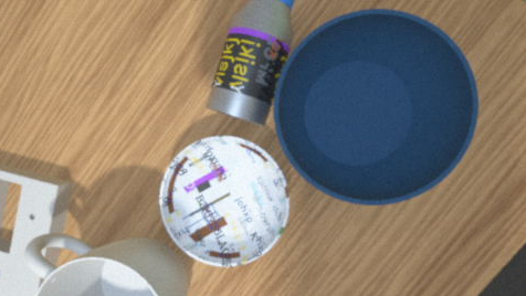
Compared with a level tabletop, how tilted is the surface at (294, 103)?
55 degrees
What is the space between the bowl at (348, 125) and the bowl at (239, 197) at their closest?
0.5 inches
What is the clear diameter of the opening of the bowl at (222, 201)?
3.5 inches
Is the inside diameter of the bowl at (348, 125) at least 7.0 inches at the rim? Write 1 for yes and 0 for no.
0
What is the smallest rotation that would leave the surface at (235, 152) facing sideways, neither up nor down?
52 degrees
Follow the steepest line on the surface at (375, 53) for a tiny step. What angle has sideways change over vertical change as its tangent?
40 degrees
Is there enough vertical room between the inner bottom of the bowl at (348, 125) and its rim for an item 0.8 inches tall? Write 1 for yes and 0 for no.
1
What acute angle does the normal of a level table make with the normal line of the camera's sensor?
3 degrees
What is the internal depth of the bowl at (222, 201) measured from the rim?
0.8 inches
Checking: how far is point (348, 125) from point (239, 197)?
3.8 inches
